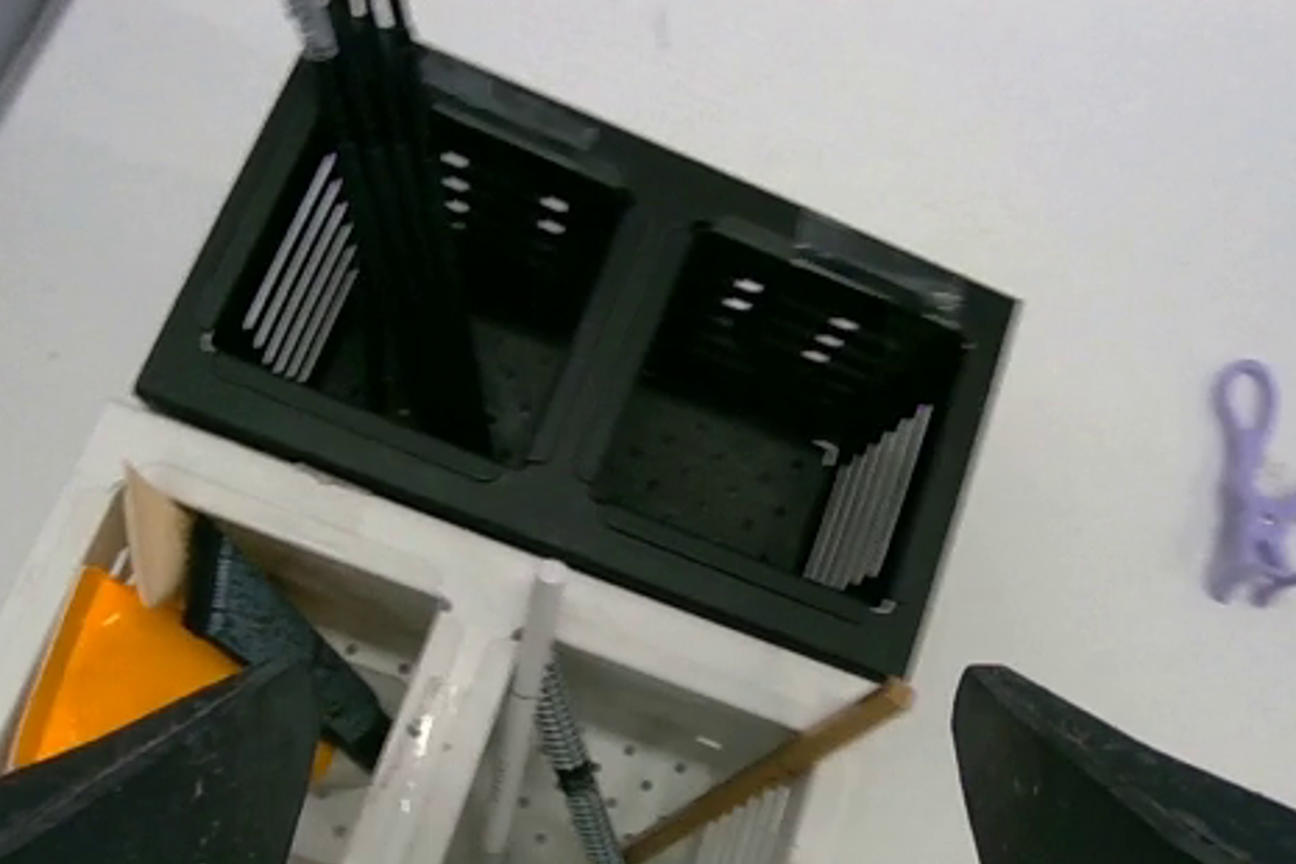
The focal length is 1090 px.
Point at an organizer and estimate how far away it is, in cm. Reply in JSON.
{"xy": [734, 388], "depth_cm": 35.3}
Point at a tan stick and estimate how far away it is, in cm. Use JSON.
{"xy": [795, 756], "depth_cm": 24.7}
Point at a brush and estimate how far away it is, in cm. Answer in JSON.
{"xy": [238, 611], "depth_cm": 23.0}
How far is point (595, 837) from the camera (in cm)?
28.5
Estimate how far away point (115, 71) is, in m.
0.374
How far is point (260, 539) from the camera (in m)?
0.237
